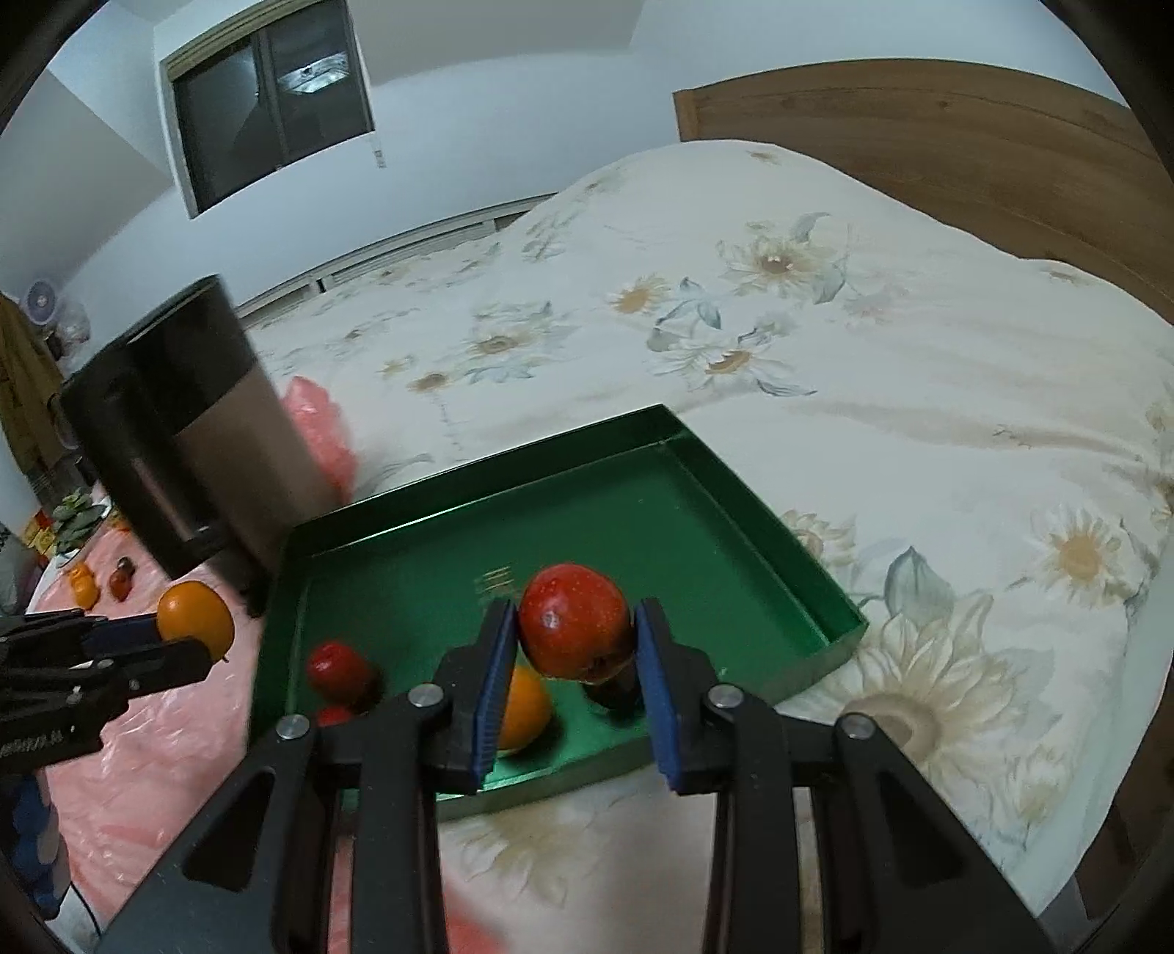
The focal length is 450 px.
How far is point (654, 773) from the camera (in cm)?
16.2
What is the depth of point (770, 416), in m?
0.328
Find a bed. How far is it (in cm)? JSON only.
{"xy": [807, 352], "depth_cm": 38.1}
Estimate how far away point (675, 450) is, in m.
0.321
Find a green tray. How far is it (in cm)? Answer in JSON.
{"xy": [763, 514], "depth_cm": 23.0}
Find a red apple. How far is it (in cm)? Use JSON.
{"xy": [574, 621], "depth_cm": 10.2}
